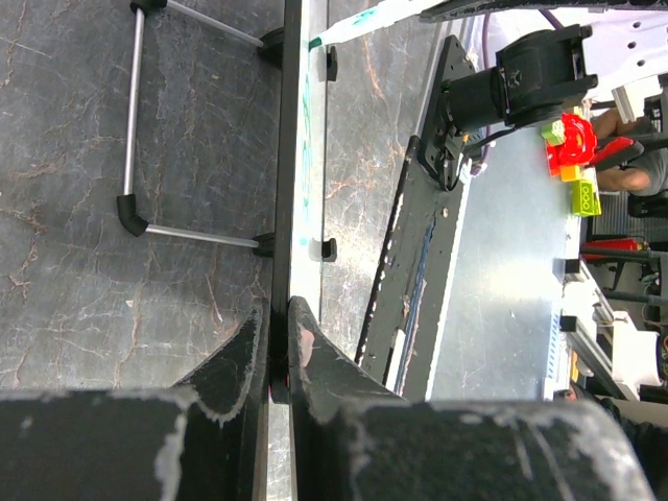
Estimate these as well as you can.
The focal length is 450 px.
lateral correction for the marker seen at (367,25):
right
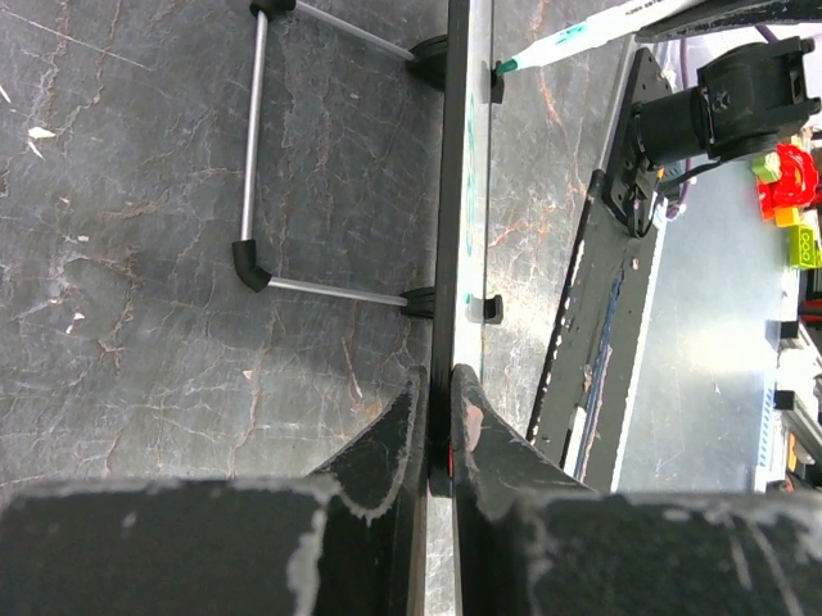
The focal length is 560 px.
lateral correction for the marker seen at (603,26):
right
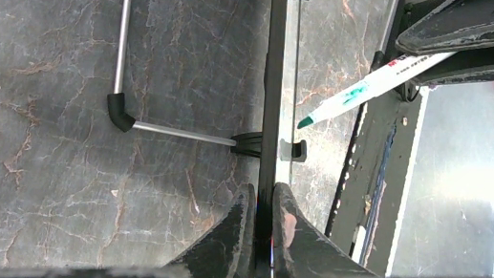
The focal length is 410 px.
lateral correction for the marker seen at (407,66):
right
